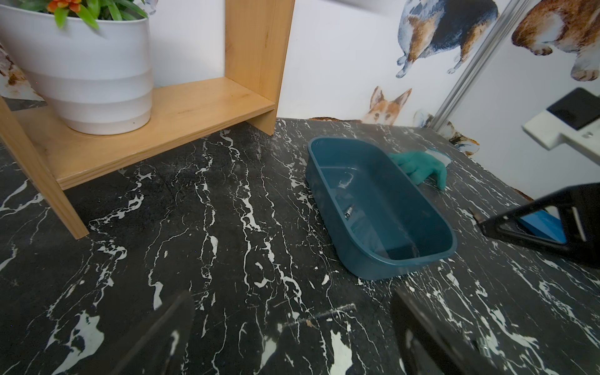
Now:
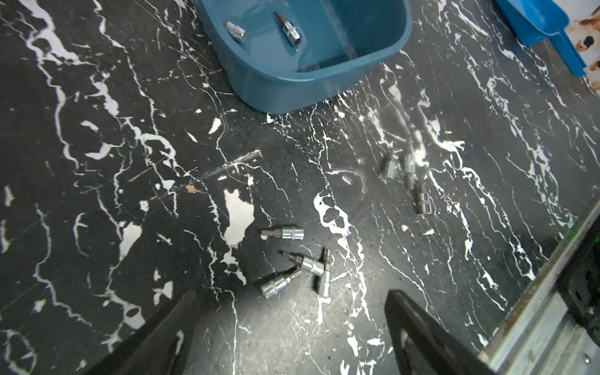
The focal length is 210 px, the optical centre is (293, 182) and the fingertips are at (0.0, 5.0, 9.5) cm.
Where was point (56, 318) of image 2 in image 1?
out of view
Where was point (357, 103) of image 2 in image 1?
[423, 282]
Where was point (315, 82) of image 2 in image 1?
[395, 266]
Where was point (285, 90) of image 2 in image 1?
[374, 265]
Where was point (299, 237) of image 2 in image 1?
out of view
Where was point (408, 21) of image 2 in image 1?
[451, 231]
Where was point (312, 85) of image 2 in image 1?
[393, 266]
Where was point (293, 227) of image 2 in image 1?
out of view
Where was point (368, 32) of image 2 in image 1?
[424, 235]
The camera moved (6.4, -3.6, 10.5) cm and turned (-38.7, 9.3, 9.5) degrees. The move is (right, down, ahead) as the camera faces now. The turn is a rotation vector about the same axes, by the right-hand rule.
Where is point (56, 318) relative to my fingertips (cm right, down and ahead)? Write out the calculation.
Same point in image 1: out of view, so can't triangulate
Depth by eye ~ 12.7 cm
Right of the camera ~ -14.4 cm
Down from the camera ~ 7.7 cm
From the fingertips = (right, down, depth) - fingertips = (-14.4, 7.7, 12.7) - (0.0, 5.0, 9.5) = (-14.4, 2.7, 3.2) cm
Between the fingers? no
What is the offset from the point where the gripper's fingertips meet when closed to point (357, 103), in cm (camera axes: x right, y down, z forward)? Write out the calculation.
Same point in image 1: (423, 282)
Lens distortion: small, but non-square pixels can throw off triangulation
Depth by eye ~ 22.2 cm
Right of the camera ~ 6.8 cm
Down from the camera ~ -7.9 cm
From the fingertips = (right, down, depth) - fingertips = (6.8, -7.9, 22.2) - (0.0, 5.0, 9.5) = (6.8, -12.9, 12.7) cm
Between the fingers? no
